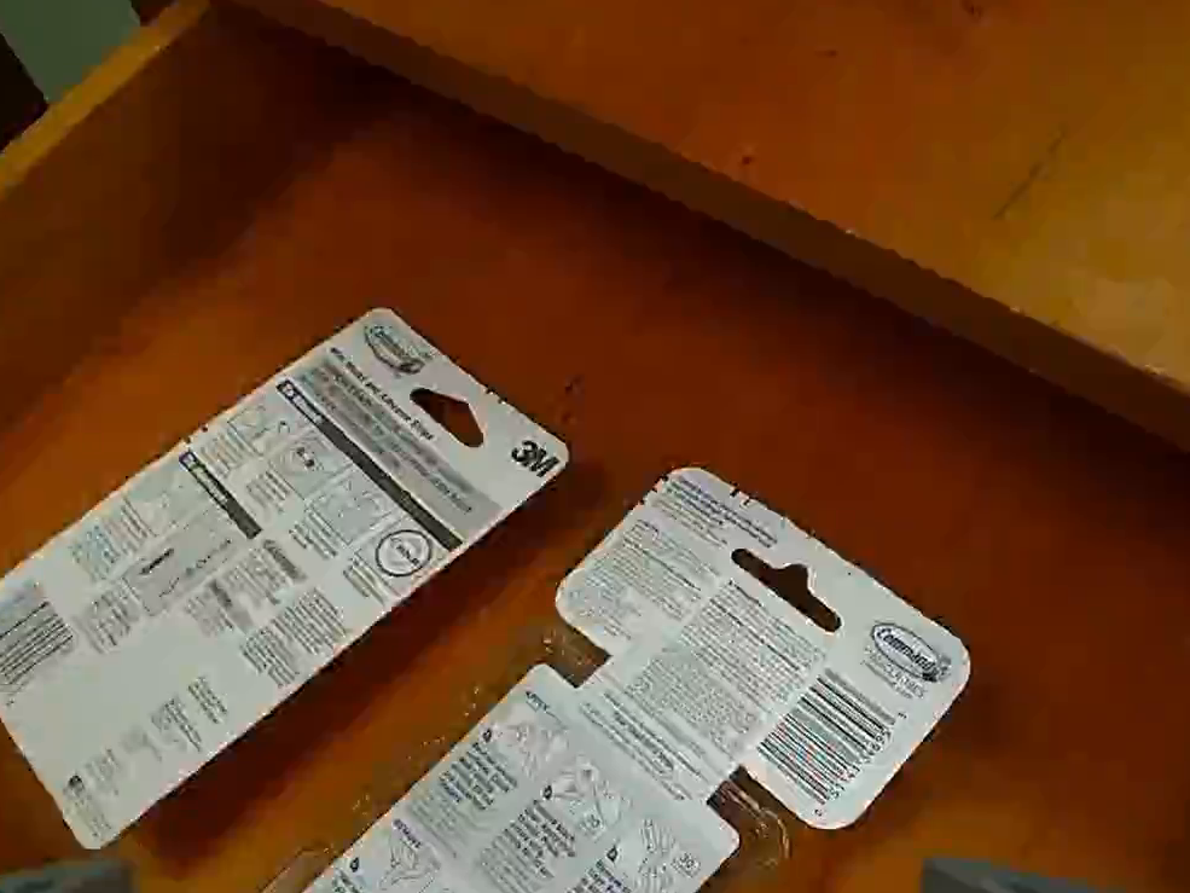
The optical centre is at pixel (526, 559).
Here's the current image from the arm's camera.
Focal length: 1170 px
where is the white card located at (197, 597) relative to the camera? answer as x, y, z in m, using x right, y down, z forward.

(-0.094, 0.011, 0.335)

